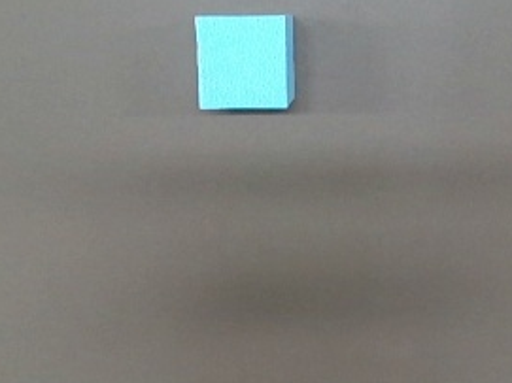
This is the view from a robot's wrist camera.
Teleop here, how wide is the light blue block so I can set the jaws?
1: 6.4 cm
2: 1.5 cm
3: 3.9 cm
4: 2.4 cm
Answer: 1: 6.4 cm
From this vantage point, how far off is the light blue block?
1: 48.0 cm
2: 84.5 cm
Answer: 1: 48.0 cm
